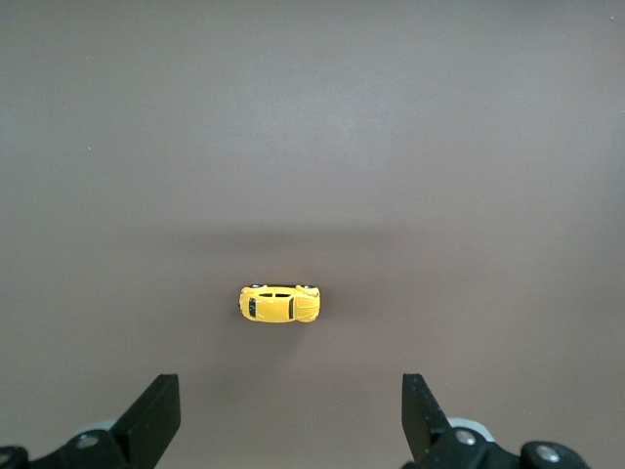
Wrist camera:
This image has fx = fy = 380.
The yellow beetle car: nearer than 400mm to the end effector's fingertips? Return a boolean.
True
